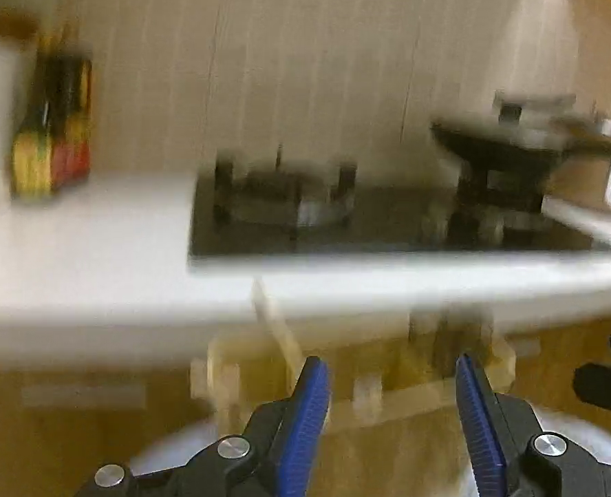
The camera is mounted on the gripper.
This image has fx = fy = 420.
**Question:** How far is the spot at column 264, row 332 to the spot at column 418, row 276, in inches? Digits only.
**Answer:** 7.1

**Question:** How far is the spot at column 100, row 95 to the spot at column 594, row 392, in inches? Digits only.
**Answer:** 36.9

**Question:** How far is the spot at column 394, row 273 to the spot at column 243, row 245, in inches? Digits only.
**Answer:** 6.8

